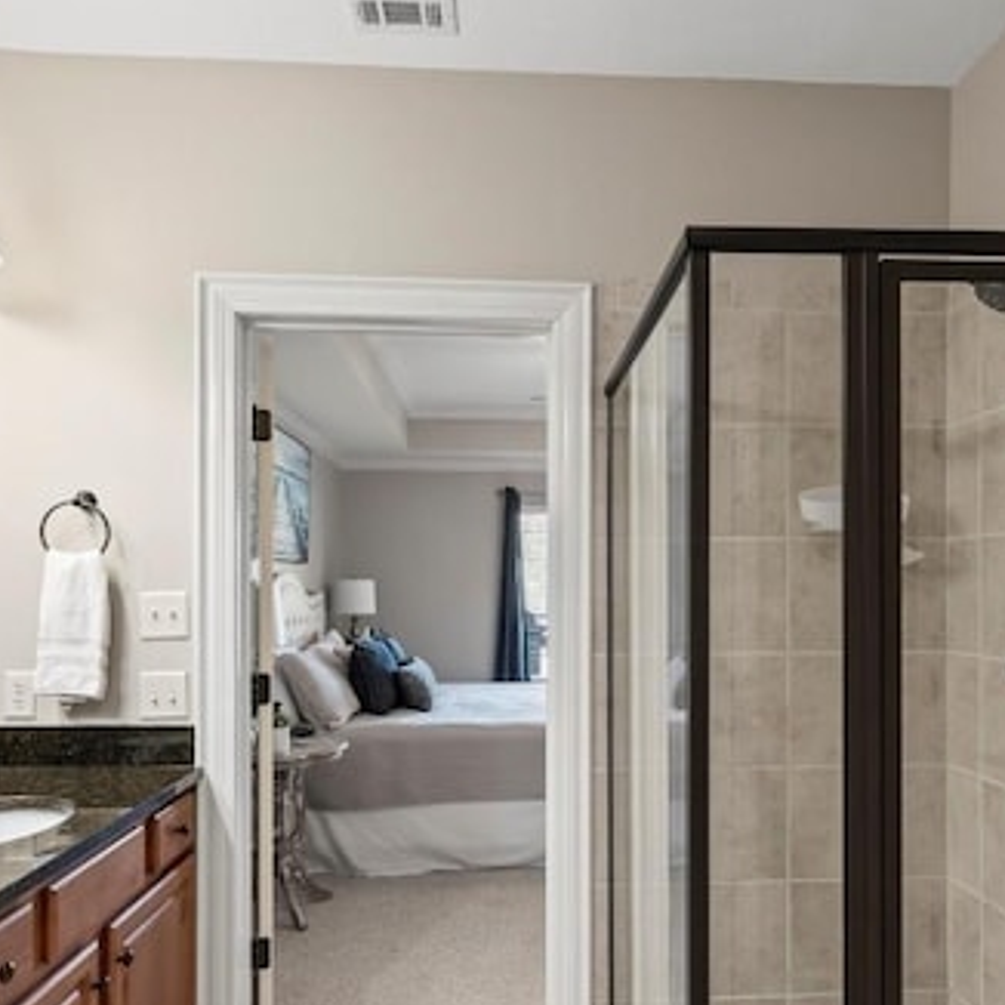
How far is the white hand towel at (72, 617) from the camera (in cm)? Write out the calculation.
Edges: (78, 551), (71, 703)
Real size ~ 36.5 cm
Size in the image = sqrt((78 - 71)**2 + (703 - 551)**2) = 152 px
Focal length ~ 910 px
Distance = focal length * real size / size in the image = 910 * 36.5 / 152 = 218.5 cm
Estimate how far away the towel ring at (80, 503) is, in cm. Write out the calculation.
Edges: (38, 526), (112, 526)
Real size ~ 18.3 cm
Size in the image = 112 - 38 = 74 px
Distance = focal length * real size / size in the image = 910 * 18.3 / 74 = 225.0 cm
